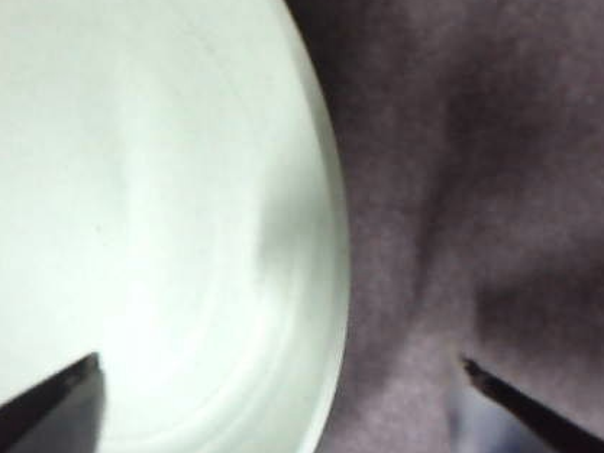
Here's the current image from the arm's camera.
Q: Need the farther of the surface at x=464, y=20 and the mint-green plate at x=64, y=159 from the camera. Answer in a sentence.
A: For the surface at x=464, y=20 versus the mint-green plate at x=64, y=159, the deeper object is the mint-green plate at x=64, y=159.
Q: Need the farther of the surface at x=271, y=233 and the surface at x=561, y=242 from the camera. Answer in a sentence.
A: For the surface at x=271, y=233 versus the surface at x=561, y=242, the deeper object is the surface at x=271, y=233.
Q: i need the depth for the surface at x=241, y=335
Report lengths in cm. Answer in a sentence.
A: From the viewpoint of this photo, the surface at x=241, y=335 is 16.0 centimetres away.
